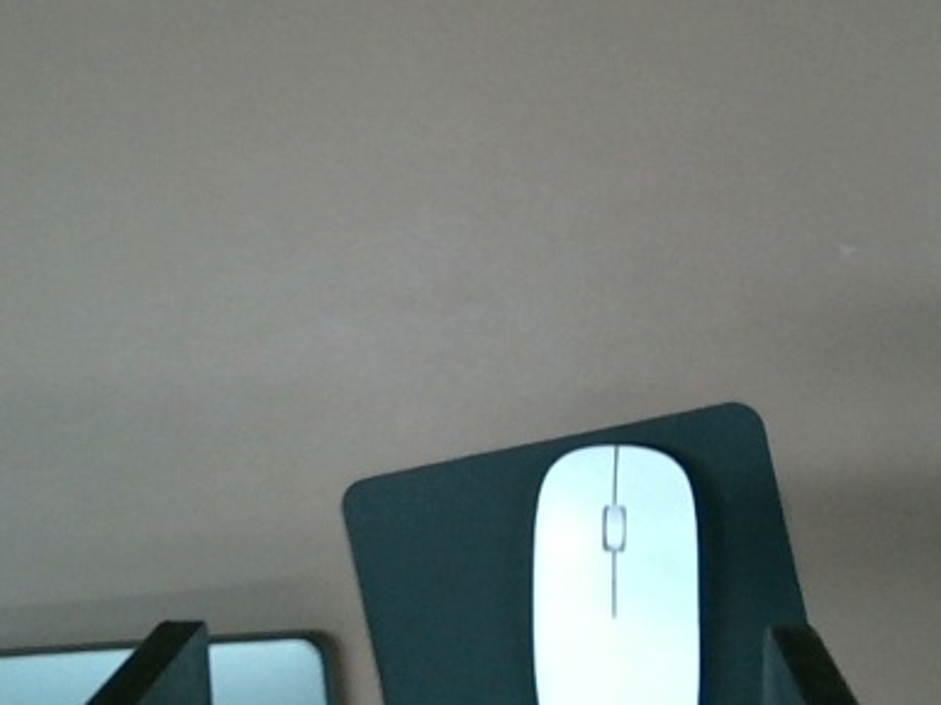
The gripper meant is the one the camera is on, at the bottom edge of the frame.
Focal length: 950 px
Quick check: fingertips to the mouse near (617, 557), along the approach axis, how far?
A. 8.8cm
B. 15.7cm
B. 15.7cm
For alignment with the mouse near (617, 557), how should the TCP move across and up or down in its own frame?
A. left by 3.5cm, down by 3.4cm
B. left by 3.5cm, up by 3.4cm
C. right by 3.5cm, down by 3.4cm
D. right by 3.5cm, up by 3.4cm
C. right by 3.5cm, down by 3.4cm
